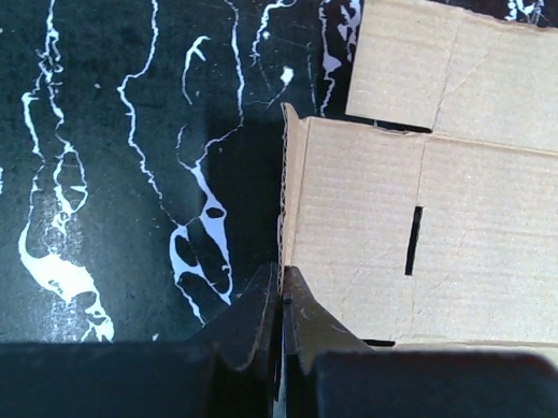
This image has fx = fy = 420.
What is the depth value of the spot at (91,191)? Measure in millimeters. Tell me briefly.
In camera coordinates, the spot at (91,191) has a depth of 162 mm.
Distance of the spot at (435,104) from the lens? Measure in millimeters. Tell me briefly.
Looking through the camera, the spot at (435,104) is about 168 mm away.
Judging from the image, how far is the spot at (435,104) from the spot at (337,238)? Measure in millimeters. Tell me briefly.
As the crow flies, the spot at (435,104) to the spot at (337,238) is 67 mm.
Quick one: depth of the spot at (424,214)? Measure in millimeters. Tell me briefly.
In camera coordinates, the spot at (424,214) has a depth of 174 mm.
